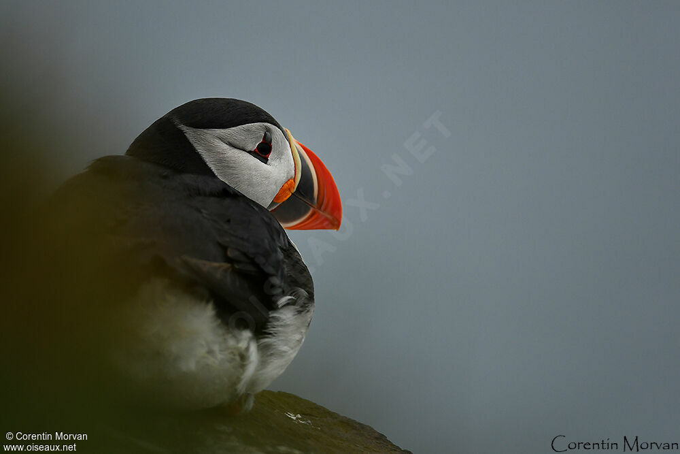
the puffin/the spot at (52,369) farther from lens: The puffin
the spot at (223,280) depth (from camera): 47.0 centimeters
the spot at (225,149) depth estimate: 60.8 centimeters
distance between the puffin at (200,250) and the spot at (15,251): 17.3 centimeters
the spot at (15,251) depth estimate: 30.1 centimeters
